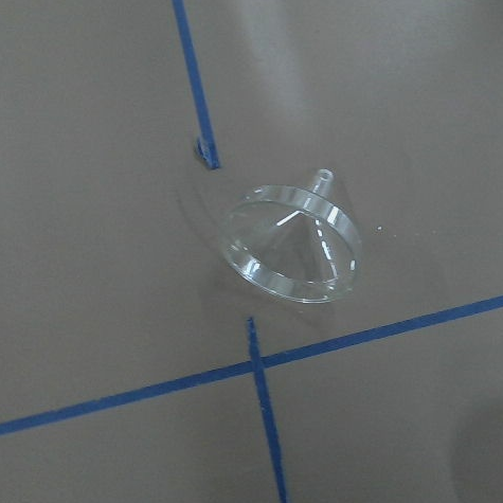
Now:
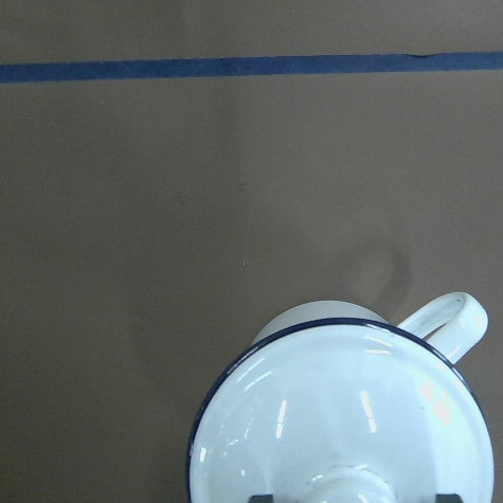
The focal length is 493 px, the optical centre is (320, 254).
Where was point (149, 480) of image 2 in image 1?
out of view
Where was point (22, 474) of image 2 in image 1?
out of view
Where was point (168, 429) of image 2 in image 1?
out of view
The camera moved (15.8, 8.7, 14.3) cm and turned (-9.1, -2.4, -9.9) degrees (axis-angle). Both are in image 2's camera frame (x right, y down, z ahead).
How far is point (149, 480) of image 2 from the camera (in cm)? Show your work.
Same point in image 1: out of view, so can't triangulate
Depth by eye ~ 27.4 cm
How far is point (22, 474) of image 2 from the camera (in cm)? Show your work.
Same point in image 1: out of view, so can't triangulate
Depth by eye ~ 27.2 cm
